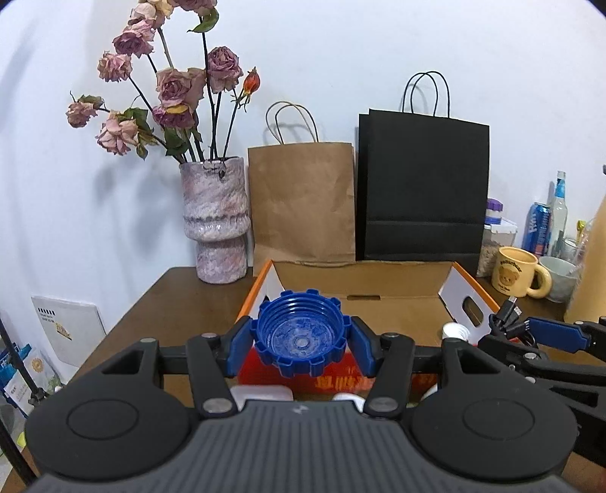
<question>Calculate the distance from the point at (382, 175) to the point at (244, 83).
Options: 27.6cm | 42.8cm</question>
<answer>27.6cm</answer>
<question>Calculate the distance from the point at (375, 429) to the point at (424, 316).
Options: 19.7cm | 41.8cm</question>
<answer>41.8cm</answer>
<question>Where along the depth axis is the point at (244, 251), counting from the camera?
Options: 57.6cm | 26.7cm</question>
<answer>57.6cm</answer>
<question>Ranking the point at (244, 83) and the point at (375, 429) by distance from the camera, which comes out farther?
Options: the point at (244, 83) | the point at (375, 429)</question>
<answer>the point at (244, 83)</answer>
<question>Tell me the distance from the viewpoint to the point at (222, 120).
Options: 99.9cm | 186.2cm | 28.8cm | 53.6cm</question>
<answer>53.6cm</answer>
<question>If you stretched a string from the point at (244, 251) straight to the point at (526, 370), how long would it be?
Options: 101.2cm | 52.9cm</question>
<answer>52.9cm</answer>
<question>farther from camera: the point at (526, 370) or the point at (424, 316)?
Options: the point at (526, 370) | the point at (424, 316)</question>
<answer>the point at (424, 316)</answer>
